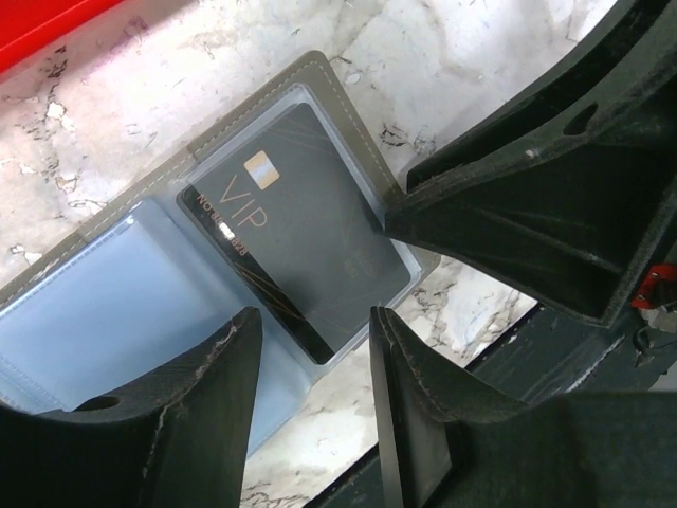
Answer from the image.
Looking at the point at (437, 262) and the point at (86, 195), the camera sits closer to the point at (86, 195).
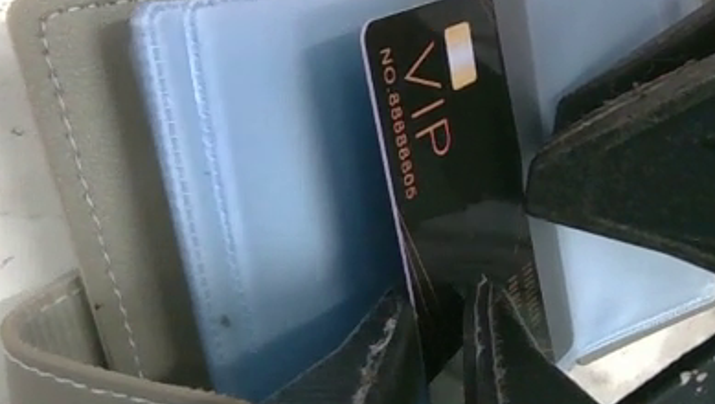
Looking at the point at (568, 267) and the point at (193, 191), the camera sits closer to the point at (193, 191).
